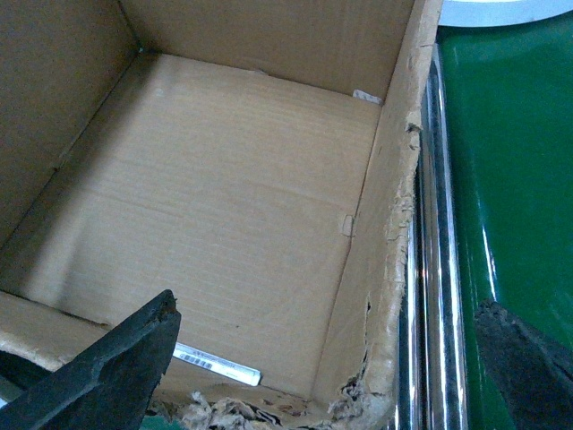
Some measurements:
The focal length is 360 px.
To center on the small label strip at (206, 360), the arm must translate left.
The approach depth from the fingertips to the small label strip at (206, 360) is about 11.0 cm.
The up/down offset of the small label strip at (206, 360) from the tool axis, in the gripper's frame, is 16.1 cm down.
